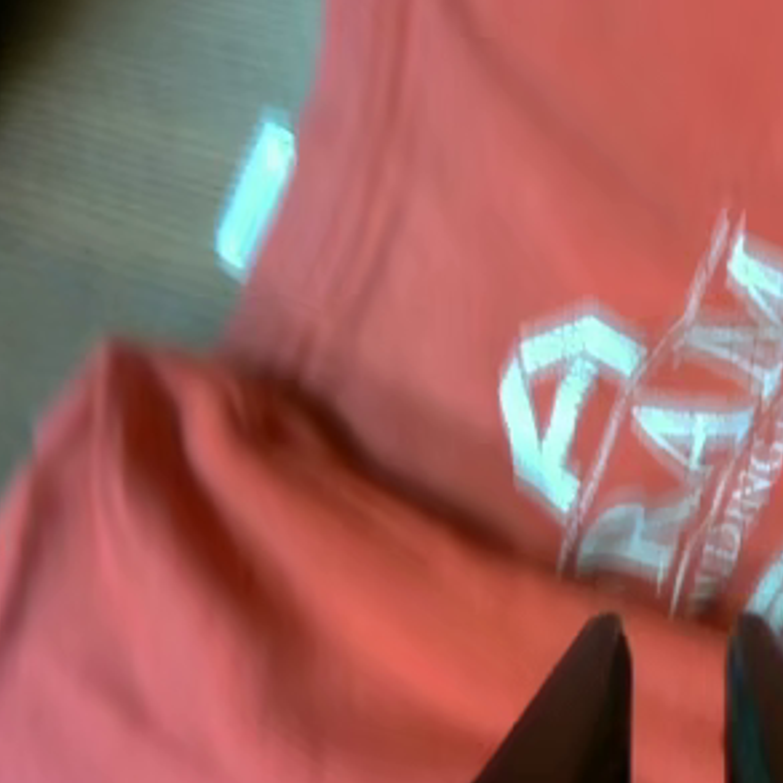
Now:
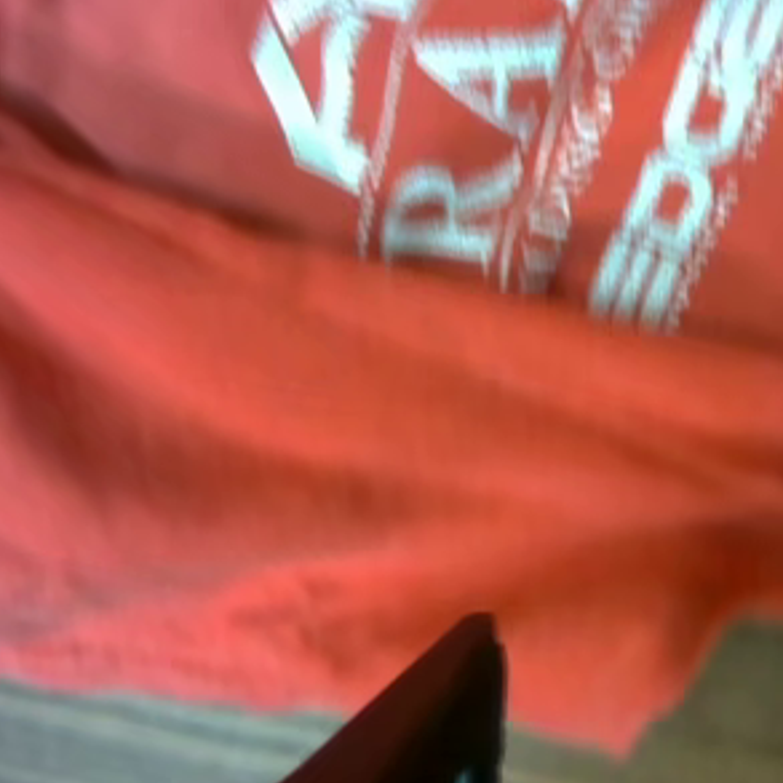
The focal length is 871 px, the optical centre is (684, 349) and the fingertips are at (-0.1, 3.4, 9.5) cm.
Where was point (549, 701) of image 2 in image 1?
out of view
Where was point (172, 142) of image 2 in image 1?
[423, 449]
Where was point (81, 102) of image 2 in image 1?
[359, 407]
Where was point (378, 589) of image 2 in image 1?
out of view
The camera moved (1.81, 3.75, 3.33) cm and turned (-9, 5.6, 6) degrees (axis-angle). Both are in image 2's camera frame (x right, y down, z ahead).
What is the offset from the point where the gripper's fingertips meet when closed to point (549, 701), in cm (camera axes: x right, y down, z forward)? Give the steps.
Same point in image 1: out of view, so can't triangulate
Estimated depth ≈ 18.3 cm
Right of the camera = (x − centre x) × depth ÷ focal length = (549 − 684) × 18.3 ÷ 871 = -2.8 cm
Down from the camera = (y − centre y) × depth ÷ focal length = (701 − 349) × 18.3 ÷ 871 = 7.4 cm
From the fingertips = (right, down, depth) − fingertips = (-2.8, 7.4, 18.3) − (-0.1, 3.4, 9.5) = (-2.7, 4.0, 8.8) cm
Would closing now pinch that exact spot? no
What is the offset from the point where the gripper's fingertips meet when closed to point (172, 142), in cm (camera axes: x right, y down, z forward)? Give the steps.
Same point in image 1: (423, 449)
Lens distortion: small
Corrected for the turn = (423, 449) rotated by (9, -5.6, -6) degrees = (335, 345)
Parallax in y = 345 − 142 = 203 px
Pixels from centre = 345 − 349 = -4 px
Depth = (focal length × move down − pixels from centre × move ahead) ÷ parallax = (871 × 3.75 − (-4) × 3.33) ÷ 203 = (3266.25 − (-13.32)) ÷ 203 = 3279.57 ÷ 203 = 16.2 cm
Right of the camera = (x − centre x) × depth ÷ focal length = (172 − 684) × 16.2 ÷ 871 = -9.5 cm
Down from the camera = (y − centre y) × depth ÷ focal length = (142 − 349) × 16.2 ÷ 871 = -3.9 cm
From the fingertips = (right, down, depth) − fingertips = (-9.5, -3.9, 16.2) − (-0.1, 3.4, 9.5) = (-9.4, -7.3, 6.7) cm
Would closing now pinch that exact spot? no
